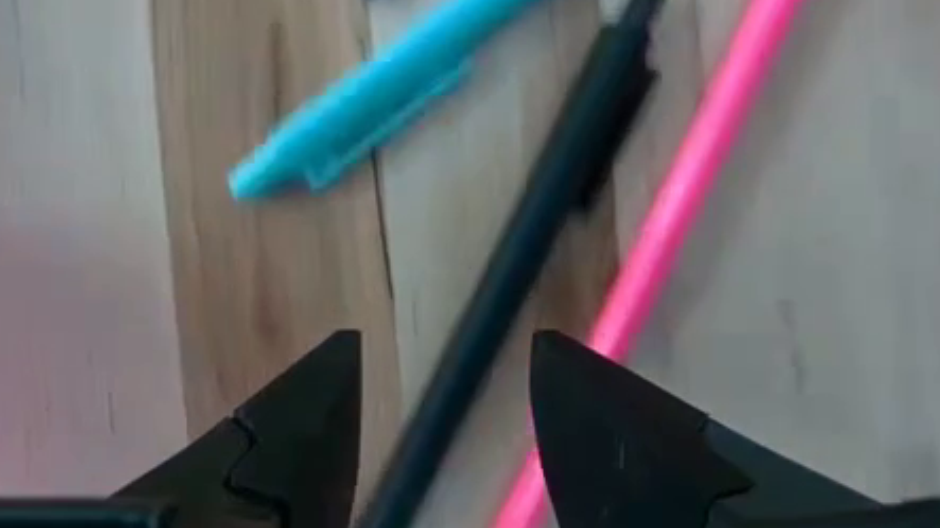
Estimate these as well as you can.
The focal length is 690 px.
Operator: Gripper needs to face the pink stick at pixel (688, 198). What's the shift across and up/down?
Robot: Right: 44 mm, up: 21 mm
Operator: tool tip to the light-blue pen at pixel (455, 28), distance please
Robot: Around 62 mm
Operator: How far must the arm move sideways so the gripper is aligned with the black pen at pixel (529, 261)?
Robot: Right: 15 mm
Operator: How far forward until the jaws are level with the pink stick at pixel (688, 198)?
Robot: Around 25 mm
